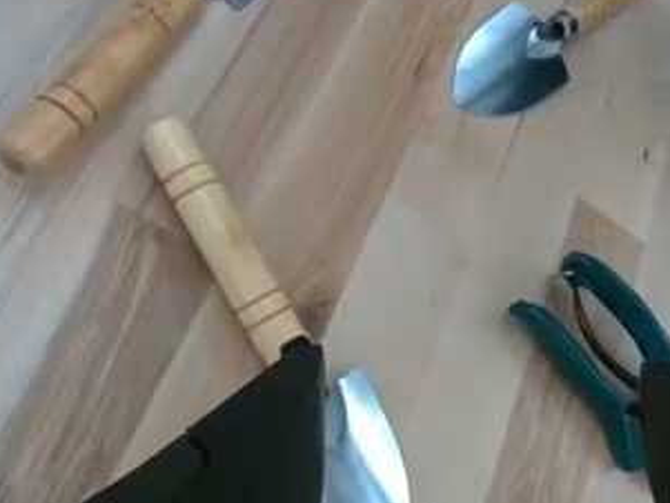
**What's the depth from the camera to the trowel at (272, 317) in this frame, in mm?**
About 249mm.

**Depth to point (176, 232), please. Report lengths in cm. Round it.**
Close to 26cm.

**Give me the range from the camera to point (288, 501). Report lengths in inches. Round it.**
3in, roughly.

